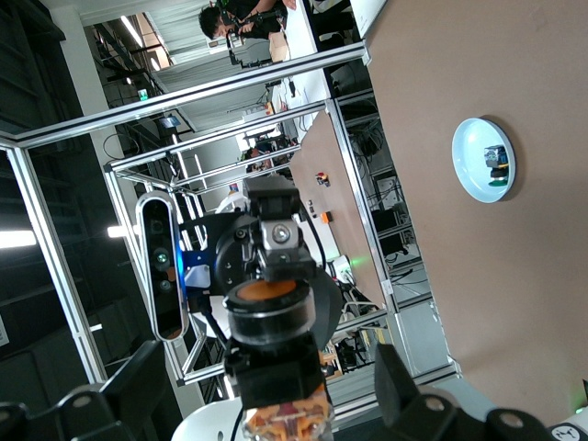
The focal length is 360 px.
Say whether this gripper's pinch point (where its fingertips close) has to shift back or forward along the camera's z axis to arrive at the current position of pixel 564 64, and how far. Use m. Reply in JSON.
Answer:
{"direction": "forward", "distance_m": 0.362}

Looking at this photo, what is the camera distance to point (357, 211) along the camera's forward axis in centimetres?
194.4

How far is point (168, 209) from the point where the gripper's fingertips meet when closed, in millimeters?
156

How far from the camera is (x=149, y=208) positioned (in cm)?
27.3

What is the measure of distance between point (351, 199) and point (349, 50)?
944 mm

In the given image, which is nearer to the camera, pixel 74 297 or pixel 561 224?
pixel 561 224

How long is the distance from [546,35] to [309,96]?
1.81m

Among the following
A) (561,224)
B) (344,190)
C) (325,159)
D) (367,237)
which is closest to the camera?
(561,224)

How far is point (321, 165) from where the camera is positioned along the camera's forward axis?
8.105 feet

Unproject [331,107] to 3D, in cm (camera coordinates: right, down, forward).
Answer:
(18.3, -59.7, 185.8)

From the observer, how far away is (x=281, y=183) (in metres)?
0.21

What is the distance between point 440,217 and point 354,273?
1.47 metres

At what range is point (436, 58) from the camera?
81.9cm

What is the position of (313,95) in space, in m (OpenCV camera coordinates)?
(0.106, -0.768, 2.148)

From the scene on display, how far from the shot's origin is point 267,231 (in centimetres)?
17.8

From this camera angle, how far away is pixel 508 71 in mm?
629

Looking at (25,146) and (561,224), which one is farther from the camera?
(25,146)

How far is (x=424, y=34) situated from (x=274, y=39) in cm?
201.9

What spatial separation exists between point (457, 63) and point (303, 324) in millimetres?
795

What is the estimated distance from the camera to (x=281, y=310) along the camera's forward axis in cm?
14.0

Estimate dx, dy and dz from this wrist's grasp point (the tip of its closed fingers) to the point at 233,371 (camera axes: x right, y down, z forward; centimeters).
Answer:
(-1.4, 0.1, -2.1)

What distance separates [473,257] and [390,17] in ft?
2.25

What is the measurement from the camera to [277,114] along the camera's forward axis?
1.86m

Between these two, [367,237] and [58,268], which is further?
[367,237]

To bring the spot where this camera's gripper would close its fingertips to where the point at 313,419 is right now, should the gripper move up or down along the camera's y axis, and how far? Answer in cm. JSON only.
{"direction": "down", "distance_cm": 2.2}

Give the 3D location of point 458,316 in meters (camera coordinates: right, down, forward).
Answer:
(0.512, 0.298, 1.114)

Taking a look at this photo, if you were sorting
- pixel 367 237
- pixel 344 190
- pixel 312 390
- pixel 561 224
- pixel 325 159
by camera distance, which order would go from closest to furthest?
pixel 312 390 → pixel 561 224 → pixel 367 237 → pixel 344 190 → pixel 325 159
